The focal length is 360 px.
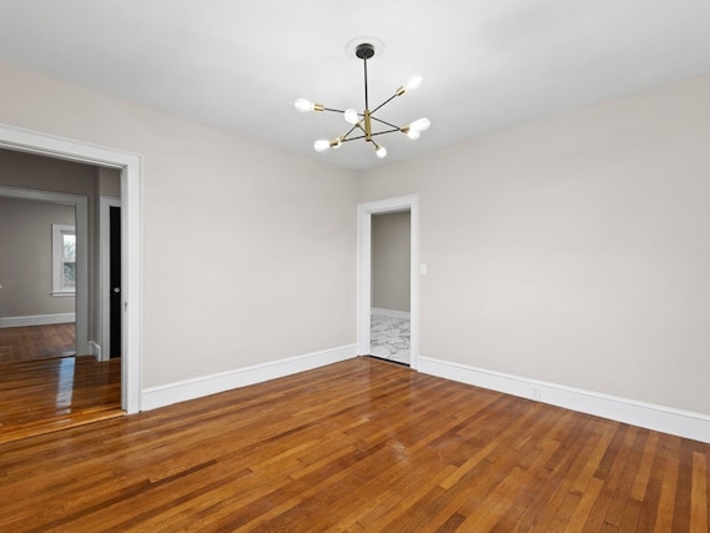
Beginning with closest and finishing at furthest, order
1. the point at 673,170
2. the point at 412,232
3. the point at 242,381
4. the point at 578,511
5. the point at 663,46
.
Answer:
the point at 578,511 < the point at 663,46 < the point at 673,170 < the point at 242,381 < the point at 412,232

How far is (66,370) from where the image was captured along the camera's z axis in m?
4.20

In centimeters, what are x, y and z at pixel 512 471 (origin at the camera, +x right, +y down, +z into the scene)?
(99, 130, 233)

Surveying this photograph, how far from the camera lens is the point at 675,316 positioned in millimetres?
2906

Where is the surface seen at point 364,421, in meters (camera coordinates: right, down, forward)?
(0.08, 1.29, 3.00)

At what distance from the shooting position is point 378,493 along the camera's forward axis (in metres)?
2.05

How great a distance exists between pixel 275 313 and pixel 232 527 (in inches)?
100

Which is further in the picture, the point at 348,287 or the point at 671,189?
the point at 348,287

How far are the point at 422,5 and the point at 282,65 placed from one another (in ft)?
3.43

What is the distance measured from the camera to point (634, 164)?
121 inches

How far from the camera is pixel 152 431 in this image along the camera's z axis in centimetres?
271

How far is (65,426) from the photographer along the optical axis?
2723mm

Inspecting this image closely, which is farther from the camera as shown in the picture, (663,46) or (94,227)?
(94,227)

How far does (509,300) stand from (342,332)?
7.31ft

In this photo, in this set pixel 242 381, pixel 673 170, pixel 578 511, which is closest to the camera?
pixel 578 511

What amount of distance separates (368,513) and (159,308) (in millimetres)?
2476

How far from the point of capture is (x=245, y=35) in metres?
2.21

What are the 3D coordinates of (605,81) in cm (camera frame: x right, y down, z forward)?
(192, -142, 286)

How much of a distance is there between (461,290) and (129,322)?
3.35 metres

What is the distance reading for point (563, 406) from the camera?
3403 mm

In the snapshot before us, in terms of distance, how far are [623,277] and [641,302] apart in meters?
0.23

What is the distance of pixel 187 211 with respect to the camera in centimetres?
340
